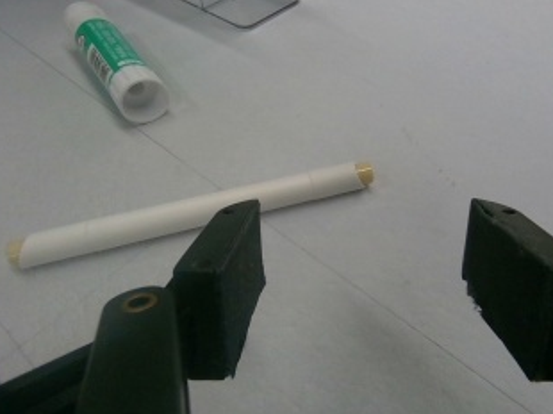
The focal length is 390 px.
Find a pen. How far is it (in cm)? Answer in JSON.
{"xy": [188, 213], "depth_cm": 15.6}
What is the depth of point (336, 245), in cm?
16.1
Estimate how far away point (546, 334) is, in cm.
7.0
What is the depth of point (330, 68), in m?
0.235
